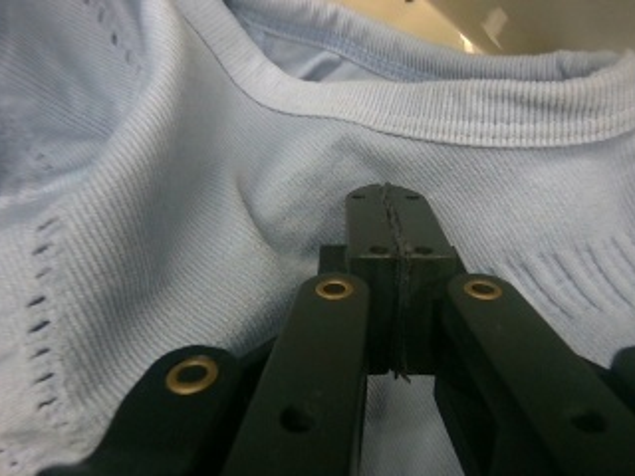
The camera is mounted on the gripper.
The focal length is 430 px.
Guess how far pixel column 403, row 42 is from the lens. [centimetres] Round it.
The camera is separated from pixel column 403, row 42 by 11 centimetres.
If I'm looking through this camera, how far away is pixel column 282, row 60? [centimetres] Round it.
The estimated depth of pixel column 282, row 60 from the camera is 12 centimetres.
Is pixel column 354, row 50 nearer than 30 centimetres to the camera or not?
Yes
